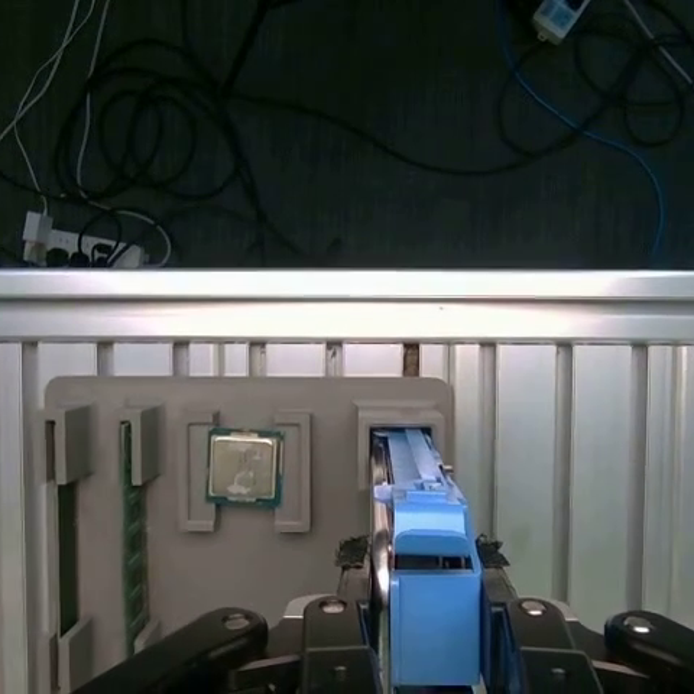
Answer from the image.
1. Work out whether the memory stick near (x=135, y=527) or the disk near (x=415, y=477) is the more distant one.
memory stick
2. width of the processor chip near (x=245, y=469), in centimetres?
3.5
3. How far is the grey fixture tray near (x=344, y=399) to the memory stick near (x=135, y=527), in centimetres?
11.8
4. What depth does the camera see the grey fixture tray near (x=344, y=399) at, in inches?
11.4
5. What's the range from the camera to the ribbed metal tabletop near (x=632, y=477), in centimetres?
29.9
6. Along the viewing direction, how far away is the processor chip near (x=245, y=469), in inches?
10.9
